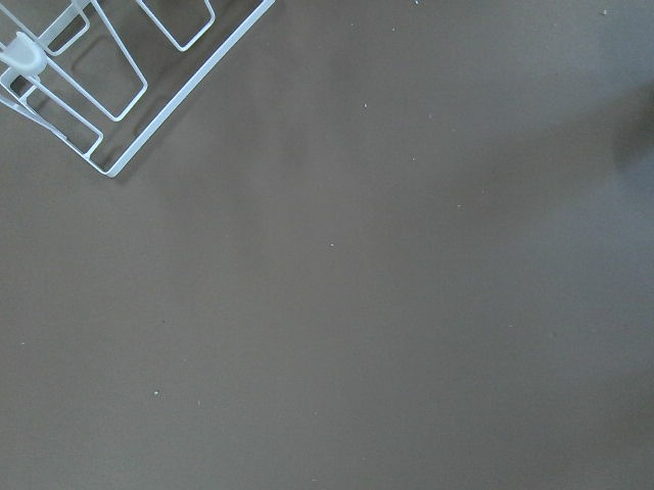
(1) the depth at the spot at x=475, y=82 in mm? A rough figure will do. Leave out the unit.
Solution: 438
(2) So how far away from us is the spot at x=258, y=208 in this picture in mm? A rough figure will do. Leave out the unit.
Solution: 425
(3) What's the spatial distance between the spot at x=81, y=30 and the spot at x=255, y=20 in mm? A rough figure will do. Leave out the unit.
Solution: 156
